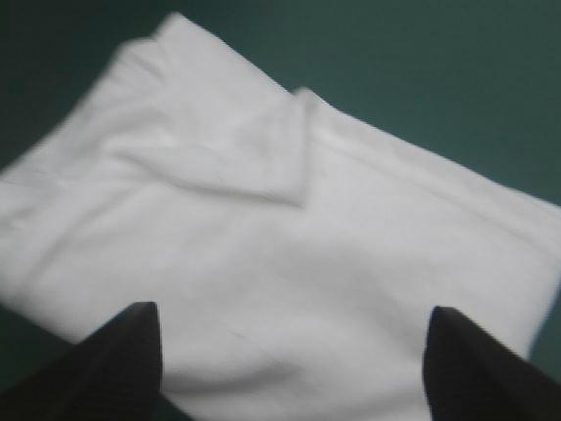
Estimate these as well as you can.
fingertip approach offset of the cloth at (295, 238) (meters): 0.14
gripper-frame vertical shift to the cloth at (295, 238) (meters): down: 0.03
